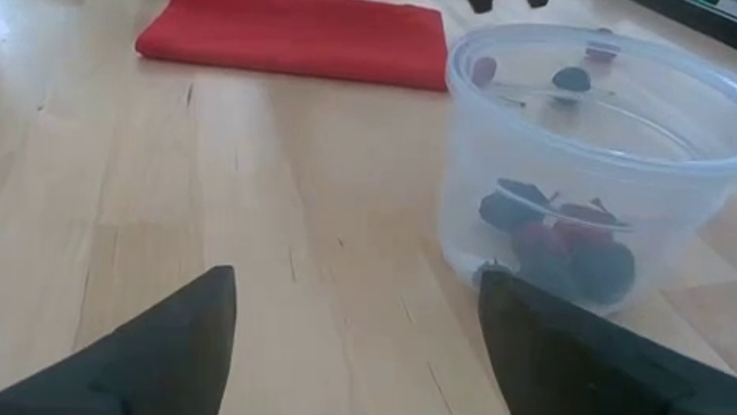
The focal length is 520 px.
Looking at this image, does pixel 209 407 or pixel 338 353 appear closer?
pixel 209 407

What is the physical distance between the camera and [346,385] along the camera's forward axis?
7.09 inches

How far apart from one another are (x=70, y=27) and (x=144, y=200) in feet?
0.842

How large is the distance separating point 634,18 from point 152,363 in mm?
627

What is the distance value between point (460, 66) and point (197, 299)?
0.142 metres

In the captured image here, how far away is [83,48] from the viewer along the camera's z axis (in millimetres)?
375

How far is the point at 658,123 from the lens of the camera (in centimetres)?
23.2

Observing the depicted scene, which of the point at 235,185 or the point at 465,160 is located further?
the point at 235,185

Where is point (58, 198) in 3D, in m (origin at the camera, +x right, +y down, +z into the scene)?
(-0.152, -0.004, 0.238)

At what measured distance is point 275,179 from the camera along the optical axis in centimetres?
27.0

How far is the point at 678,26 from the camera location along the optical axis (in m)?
0.560

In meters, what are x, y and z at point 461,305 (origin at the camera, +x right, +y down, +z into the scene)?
(0.038, 0.041, 0.217)

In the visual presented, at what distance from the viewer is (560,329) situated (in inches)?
3.14

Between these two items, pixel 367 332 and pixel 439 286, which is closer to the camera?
pixel 367 332

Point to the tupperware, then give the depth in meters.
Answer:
(603, 166), 0.159 meters

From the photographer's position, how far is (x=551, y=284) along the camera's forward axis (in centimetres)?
20.4

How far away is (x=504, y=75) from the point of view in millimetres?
230

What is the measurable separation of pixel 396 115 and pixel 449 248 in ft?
0.438
